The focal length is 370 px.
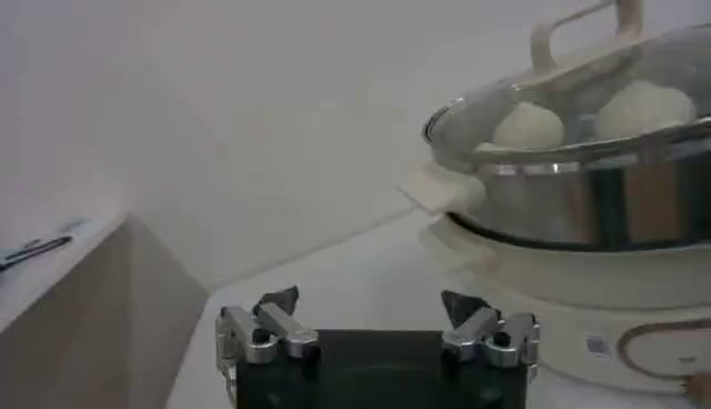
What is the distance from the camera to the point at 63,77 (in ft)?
1.90

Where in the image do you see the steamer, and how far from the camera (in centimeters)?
(578, 218), 22.2 centimeters

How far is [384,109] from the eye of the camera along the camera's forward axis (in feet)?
2.15

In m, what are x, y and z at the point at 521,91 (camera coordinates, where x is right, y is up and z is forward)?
(0.198, 0.133, 0.430)

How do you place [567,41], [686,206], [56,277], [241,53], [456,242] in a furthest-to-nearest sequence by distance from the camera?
1. [567,41]
2. [241,53]
3. [56,277]
4. [456,242]
5. [686,206]

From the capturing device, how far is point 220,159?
2.145 feet

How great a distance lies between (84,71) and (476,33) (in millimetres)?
647

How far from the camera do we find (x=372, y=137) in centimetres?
67.1

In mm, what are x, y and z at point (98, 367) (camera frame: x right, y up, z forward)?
(-545, -347, 778)

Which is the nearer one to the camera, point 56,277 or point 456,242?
point 456,242

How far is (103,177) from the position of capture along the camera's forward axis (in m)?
0.64

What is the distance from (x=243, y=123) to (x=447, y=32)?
38.3 centimetres

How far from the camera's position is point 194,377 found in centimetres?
51.0

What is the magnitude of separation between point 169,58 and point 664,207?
65.2 cm

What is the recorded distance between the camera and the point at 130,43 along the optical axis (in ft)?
1.88

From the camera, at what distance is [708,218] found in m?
0.20

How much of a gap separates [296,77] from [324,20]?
10.1 cm
